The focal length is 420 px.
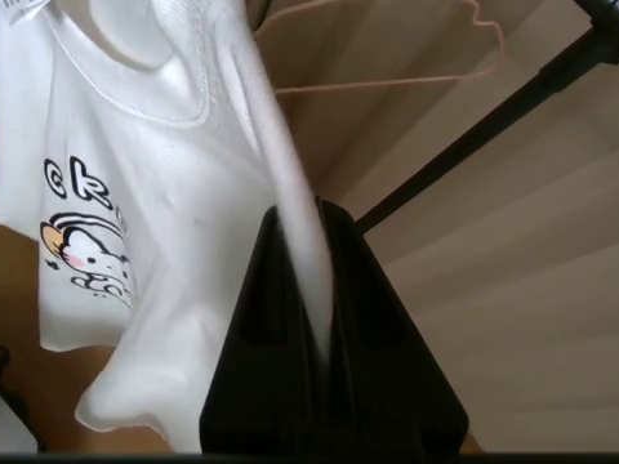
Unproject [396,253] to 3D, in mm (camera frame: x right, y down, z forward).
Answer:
(232, 57, 1151)

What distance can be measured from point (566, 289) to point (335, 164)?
57.4cm

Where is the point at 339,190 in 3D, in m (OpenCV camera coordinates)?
(0.077, -0.112, 1.115)

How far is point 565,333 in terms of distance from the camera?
0.93 metres

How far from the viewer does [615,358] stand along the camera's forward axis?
2.890ft

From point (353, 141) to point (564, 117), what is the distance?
0.43 metres

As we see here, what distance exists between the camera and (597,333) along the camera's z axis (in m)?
0.88

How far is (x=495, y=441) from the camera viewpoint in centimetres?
138.5

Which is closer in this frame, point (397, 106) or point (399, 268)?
point (397, 106)

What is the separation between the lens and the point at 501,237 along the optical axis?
895 millimetres

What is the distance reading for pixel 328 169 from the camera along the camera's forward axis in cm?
111.1

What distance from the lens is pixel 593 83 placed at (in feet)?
2.04

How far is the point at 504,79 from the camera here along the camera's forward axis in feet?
2.25

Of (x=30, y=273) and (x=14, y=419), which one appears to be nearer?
(x=14, y=419)

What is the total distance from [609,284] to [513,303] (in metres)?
0.22

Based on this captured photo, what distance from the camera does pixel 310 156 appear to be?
43.98 inches

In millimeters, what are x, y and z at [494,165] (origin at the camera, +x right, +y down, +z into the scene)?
(344, -125, 805)

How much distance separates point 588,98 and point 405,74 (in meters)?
0.30

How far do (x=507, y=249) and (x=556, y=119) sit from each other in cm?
30.8

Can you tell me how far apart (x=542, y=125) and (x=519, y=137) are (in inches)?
1.65

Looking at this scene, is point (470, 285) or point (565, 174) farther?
point (470, 285)
